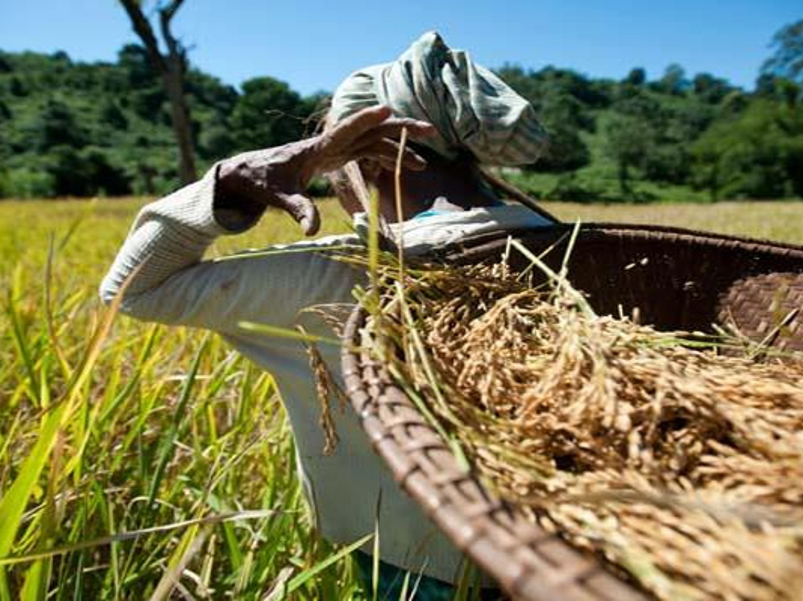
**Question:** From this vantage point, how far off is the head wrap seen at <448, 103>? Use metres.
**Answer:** 0.827 metres

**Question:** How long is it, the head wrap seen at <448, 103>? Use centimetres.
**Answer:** 26.0 centimetres

